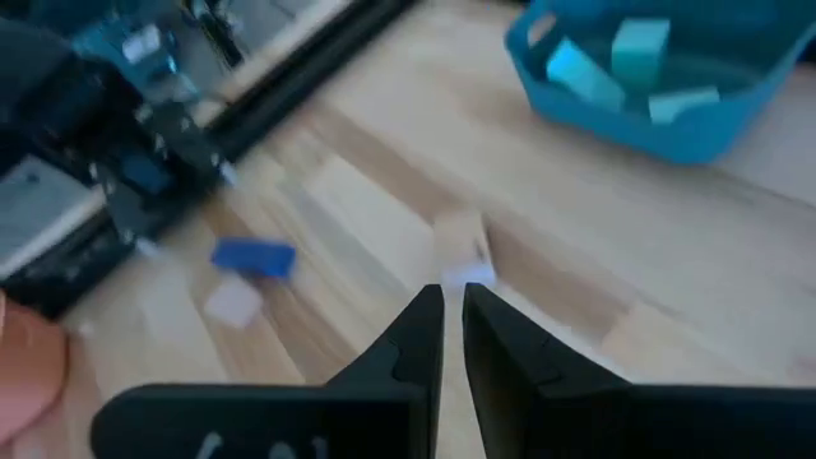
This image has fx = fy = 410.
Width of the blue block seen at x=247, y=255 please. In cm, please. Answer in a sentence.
I'd say 2.8 centimeters.
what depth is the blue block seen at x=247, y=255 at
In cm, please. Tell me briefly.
34.7 centimeters from the camera.
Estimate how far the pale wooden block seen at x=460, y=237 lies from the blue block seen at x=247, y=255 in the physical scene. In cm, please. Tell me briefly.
Close to 18.1 centimeters.
